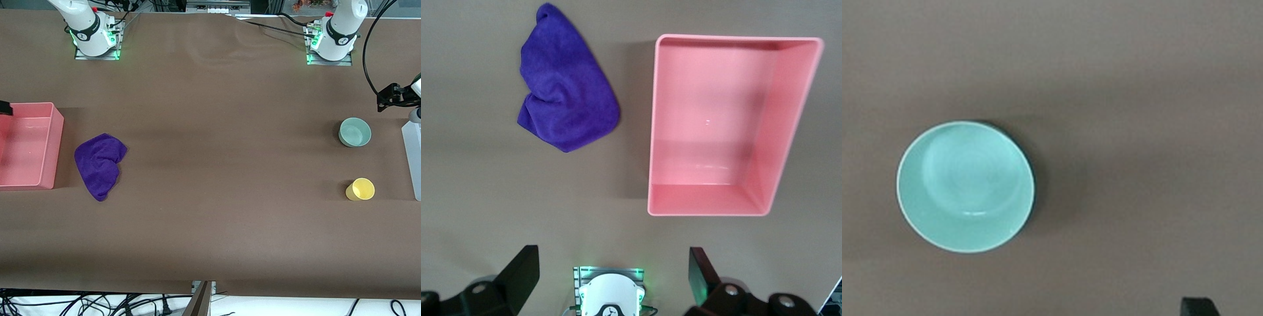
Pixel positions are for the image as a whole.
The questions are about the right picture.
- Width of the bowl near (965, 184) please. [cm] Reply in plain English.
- Probably around 12.5 cm.
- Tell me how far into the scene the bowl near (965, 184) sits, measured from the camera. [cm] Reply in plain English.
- Roughly 58.2 cm from the viewpoint.
